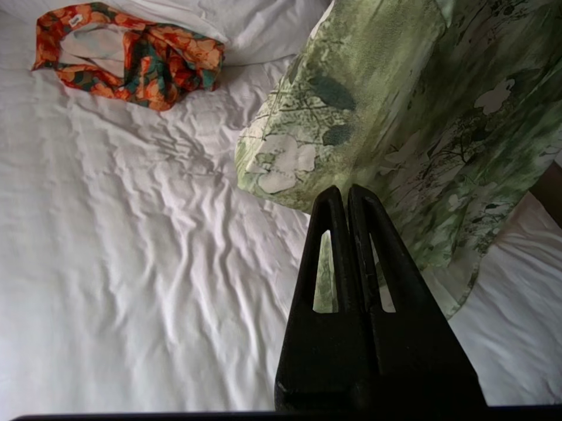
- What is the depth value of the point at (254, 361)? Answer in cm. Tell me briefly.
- Relative to the camera, the point at (254, 361) sits at a depth of 60.8cm.
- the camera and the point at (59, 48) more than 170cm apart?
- no
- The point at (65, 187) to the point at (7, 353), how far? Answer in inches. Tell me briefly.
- The point at (65, 187) and the point at (7, 353) sit about 12.7in from each other.
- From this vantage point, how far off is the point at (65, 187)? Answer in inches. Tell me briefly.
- Measured from the camera, the point at (65, 187) is 30.8in away.
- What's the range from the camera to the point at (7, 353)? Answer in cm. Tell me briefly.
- In this image, the depth of the point at (7, 353) is roughly 59.3cm.
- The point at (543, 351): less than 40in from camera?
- yes
